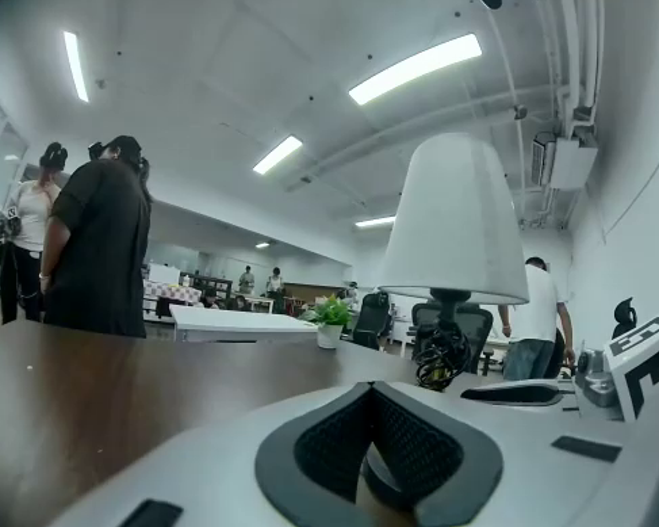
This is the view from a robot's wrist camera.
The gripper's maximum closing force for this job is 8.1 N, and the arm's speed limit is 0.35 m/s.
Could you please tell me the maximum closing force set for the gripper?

The maximum closing force is 8.1 N.

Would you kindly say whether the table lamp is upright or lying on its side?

Upright

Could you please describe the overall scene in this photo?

The photo shows a large, bright indoor room with a white ceiling, strip lights and exposed pipes, seen through a wide-angle lens. A brown tabletop holds a lamp and a small potted plant, with dark gripper fingers in the foreground. Several people are standing around the room, with desks and office chairs further back.

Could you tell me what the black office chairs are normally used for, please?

Sitting at a desk

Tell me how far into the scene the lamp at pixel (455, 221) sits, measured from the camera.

0.14 m

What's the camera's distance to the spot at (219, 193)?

3.71 m

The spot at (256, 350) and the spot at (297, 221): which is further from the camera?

The spot at (297, 221)

